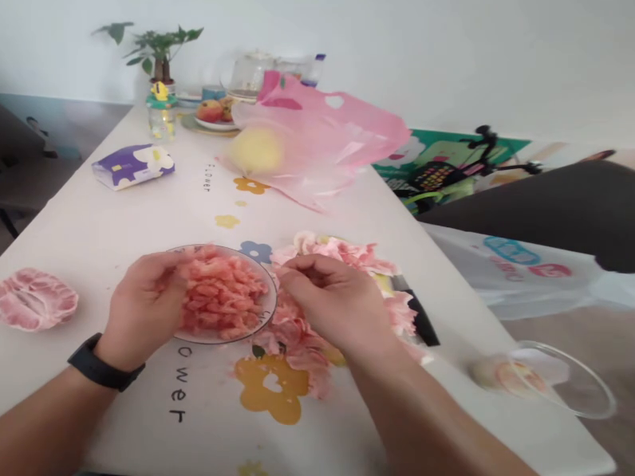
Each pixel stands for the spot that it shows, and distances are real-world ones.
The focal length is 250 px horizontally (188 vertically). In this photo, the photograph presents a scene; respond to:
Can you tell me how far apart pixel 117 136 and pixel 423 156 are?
146.1 cm

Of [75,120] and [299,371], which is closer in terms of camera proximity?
[299,371]

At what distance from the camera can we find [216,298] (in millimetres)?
291

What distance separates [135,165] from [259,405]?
0.600m

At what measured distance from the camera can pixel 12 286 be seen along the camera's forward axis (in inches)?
7.01

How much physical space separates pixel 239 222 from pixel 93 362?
1.341 feet

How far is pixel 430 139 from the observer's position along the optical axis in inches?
60.06

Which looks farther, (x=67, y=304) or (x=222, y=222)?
(x=222, y=222)

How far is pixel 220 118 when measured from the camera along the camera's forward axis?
0.789 metres

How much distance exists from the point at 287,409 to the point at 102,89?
1478 mm

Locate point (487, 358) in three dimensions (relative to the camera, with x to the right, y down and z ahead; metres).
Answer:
(0.192, 0.202, 0.425)

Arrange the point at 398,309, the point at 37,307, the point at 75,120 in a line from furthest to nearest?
the point at 75,120
the point at 398,309
the point at 37,307

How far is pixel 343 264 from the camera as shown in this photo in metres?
0.263

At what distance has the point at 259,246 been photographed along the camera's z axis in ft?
1.562

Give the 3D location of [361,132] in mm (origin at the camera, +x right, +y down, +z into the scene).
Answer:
(64, -248, 551)

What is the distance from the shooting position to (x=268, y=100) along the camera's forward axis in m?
0.646

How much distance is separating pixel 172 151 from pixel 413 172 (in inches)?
55.28

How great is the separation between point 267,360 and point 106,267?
0.948ft

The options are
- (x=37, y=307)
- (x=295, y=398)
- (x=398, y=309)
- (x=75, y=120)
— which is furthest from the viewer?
(x=75, y=120)

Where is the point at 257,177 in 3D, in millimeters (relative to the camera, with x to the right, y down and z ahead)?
(-127, -186, 591)

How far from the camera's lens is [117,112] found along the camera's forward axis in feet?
2.987

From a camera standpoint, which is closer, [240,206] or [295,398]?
[295,398]

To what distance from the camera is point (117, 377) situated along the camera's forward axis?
153mm
